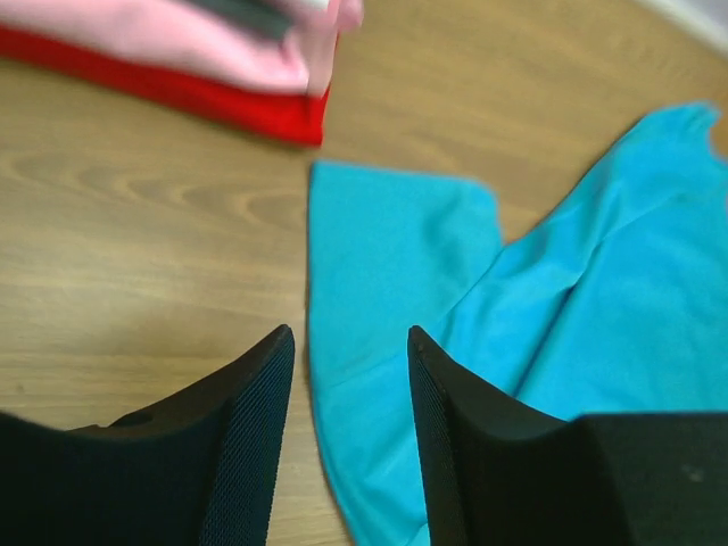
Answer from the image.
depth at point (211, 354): 9.7 in
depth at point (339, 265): 11.2 in
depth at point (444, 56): 13.5 in
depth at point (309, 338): 10.7 in
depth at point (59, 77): 8.9 in
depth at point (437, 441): 3.5 in
